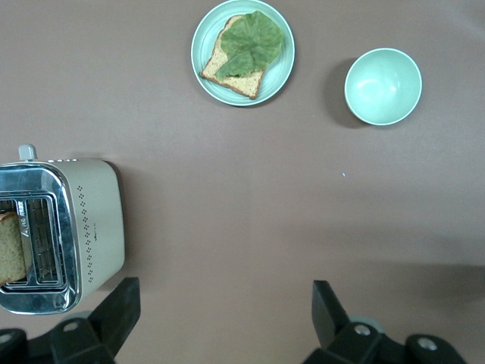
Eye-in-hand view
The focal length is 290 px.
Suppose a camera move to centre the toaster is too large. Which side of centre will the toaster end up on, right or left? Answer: Right.
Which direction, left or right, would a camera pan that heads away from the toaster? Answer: Right.
